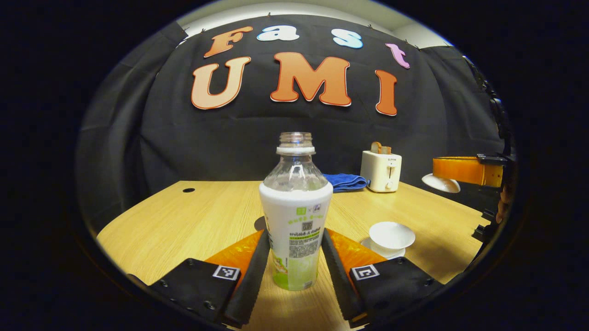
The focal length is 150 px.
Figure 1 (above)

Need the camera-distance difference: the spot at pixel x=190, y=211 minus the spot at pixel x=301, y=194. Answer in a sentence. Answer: Behind the spot at pixel x=301, y=194, at a greater camera distance, sits the spot at pixel x=190, y=211, by 22.6 centimetres.
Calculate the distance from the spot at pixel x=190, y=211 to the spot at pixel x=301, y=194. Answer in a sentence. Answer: In the real scene, the spot at pixel x=190, y=211 and the spot at pixel x=301, y=194 are separated by 38.6 centimetres, point to point.
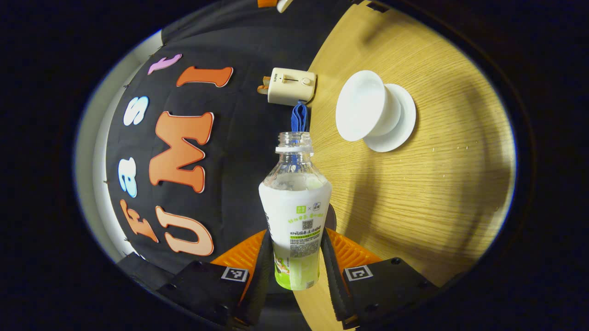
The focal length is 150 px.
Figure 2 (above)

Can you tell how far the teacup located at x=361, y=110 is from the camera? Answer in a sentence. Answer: From the lens, the teacup located at x=361, y=110 is about 13.1 centimetres away.
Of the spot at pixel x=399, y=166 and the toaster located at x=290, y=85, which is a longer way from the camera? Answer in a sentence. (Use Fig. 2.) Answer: Depth comparison of the spot at pixel x=399, y=166 and the toaster located at x=290, y=85: the farther is the toaster located at x=290, y=85.
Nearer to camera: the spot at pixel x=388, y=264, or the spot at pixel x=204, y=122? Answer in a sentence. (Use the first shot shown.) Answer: Comparing the spot at pixel x=388, y=264 with the spot at pixel x=204, y=122, the nearer to the camera is the spot at pixel x=388, y=264.
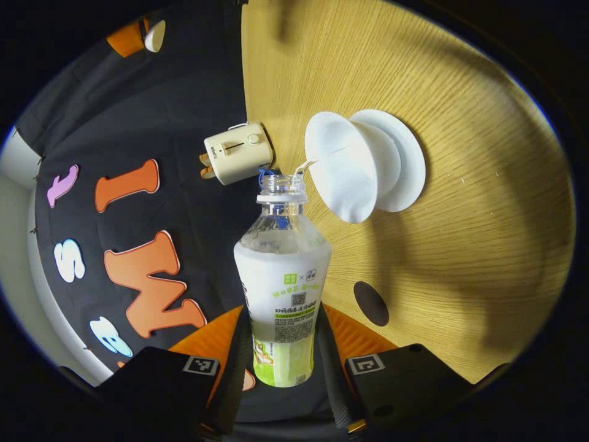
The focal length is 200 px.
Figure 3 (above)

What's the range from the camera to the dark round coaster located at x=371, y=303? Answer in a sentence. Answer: The dark round coaster located at x=371, y=303 has a depth from the camera of 27.4 centimetres.
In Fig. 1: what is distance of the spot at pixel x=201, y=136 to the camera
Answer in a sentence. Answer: The estimated depth of the spot at pixel x=201, y=136 from the camera is 52.1 centimetres.
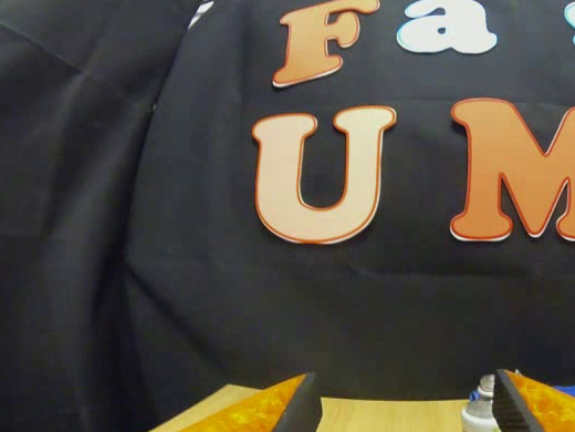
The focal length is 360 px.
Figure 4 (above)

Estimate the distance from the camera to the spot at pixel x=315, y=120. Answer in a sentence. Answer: From the lens, the spot at pixel x=315, y=120 is about 70.0 centimetres away.
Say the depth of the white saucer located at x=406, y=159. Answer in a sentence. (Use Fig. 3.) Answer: The white saucer located at x=406, y=159 lies at roughly 11.2 centimetres from the camera.
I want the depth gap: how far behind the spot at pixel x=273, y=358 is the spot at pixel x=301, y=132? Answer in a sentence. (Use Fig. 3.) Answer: The extra depth of the spot at pixel x=301, y=132 over the spot at pixel x=273, y=358 is 16.8 centimetres.
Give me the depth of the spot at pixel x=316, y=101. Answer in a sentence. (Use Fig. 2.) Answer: The spot at pixel x=316, y=101 is at a depth of 40.3 centimetres.
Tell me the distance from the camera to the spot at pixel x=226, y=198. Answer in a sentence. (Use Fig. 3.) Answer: In camera coordinates, the spot at pixel x=226, y=198 has a depth of 59.3 centimetres.
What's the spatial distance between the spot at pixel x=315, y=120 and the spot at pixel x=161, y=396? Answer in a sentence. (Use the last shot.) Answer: A straight line from the spot at pixel x=315, y=120 to the spot at pixel x=161, y=396 would be 81.6 centimetres long.
